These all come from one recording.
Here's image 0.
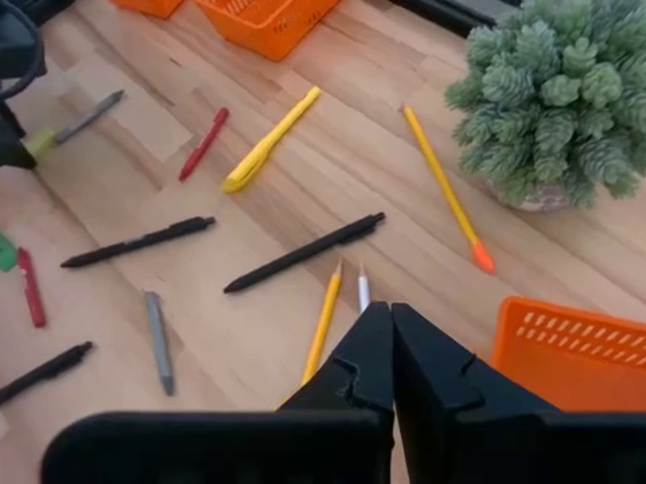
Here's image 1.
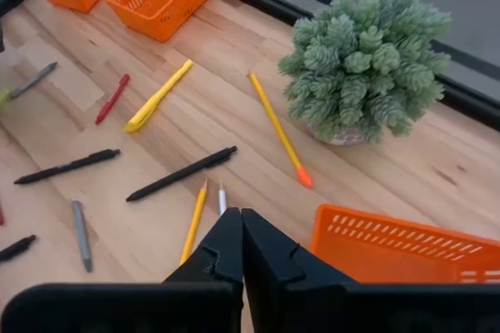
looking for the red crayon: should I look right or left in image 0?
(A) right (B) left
(B) left

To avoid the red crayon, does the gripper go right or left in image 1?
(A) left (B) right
(B) right

